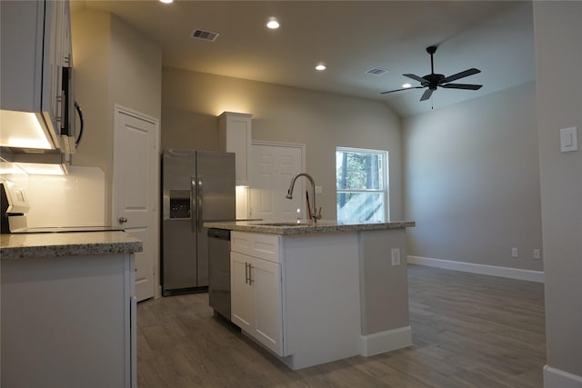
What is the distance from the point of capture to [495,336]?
2916 mm

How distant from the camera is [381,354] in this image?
2543 mm

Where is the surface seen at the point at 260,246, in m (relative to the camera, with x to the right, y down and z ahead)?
(-0.21, 0.36, 2.54)

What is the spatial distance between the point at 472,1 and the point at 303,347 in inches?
142

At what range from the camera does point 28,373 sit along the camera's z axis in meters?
1.16

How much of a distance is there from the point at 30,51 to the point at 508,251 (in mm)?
6029

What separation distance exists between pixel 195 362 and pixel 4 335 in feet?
5.05

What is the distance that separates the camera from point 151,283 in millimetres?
4332

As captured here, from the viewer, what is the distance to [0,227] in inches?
78.6

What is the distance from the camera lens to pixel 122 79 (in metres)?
3.94

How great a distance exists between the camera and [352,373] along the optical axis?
7.43 feet

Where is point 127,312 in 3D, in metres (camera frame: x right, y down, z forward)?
(-0.56, 0.41, 1.29)

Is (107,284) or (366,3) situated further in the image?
(366,3)

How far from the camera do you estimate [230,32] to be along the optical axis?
4250mm

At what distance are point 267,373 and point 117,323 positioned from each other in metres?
1.27

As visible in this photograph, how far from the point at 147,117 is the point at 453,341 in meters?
3.81

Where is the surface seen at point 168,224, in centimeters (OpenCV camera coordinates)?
(-148, 37, 454)

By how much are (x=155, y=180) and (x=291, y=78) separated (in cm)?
266

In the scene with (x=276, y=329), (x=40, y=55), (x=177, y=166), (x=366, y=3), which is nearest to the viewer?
(x=40, y=55)

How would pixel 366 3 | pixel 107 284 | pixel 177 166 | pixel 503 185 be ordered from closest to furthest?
pixel 107 284 < pixel 366 3 < pixel 177 166 < pixel 503 185

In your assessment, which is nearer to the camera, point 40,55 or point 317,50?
point 40,55

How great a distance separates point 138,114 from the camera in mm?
4184

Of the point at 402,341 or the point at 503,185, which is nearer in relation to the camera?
the point at 402,341
